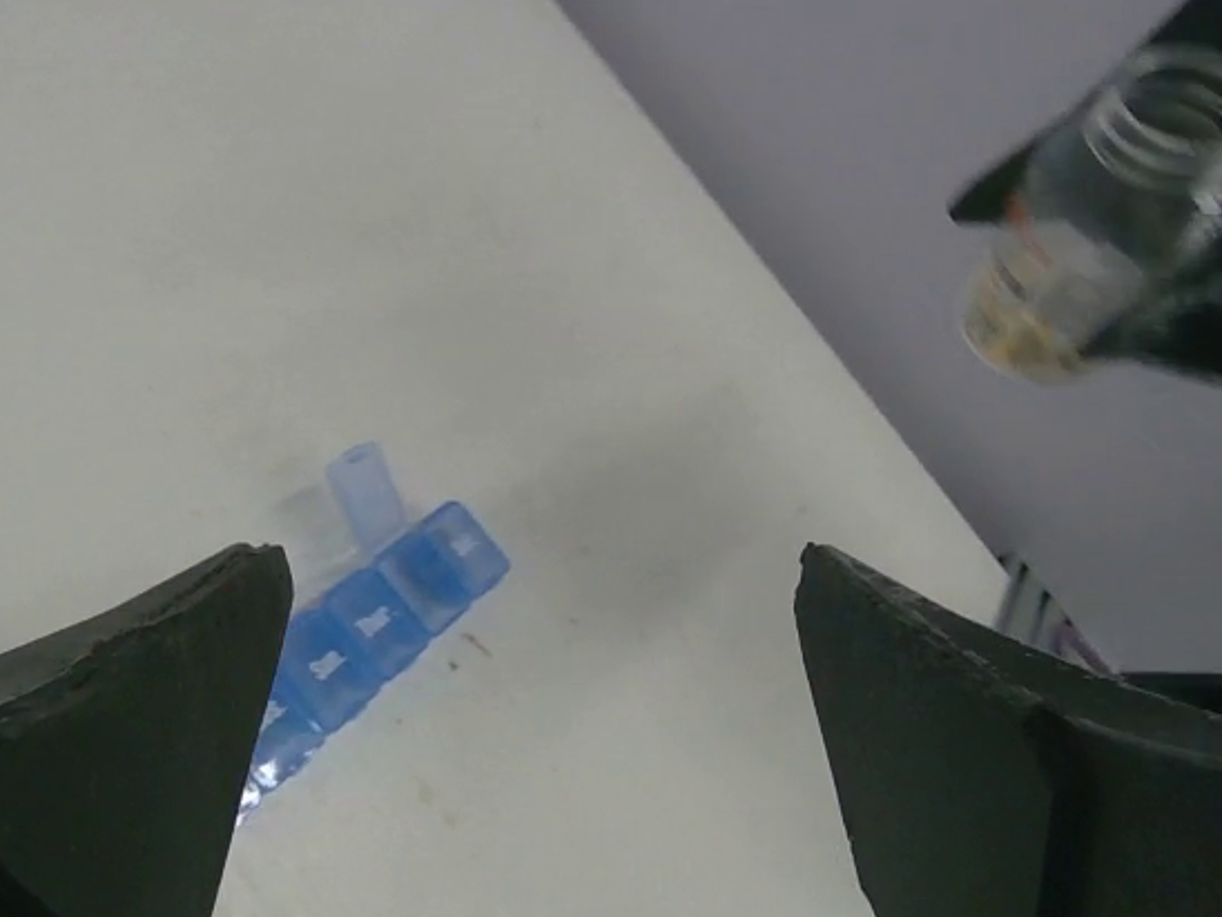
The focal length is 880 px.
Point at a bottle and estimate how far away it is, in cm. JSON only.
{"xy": [1122, 206], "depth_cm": 21.5}
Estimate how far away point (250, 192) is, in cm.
42.7
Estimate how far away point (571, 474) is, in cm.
46.1
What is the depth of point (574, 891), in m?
0.338
